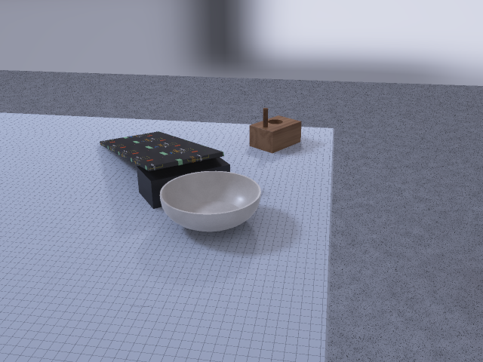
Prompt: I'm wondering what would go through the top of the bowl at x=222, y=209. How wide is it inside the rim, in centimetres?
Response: 9.7

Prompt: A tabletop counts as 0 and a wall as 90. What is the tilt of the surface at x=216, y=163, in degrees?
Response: 1

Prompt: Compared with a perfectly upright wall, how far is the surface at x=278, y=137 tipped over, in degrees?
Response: 0

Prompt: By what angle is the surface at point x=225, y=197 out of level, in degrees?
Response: 35

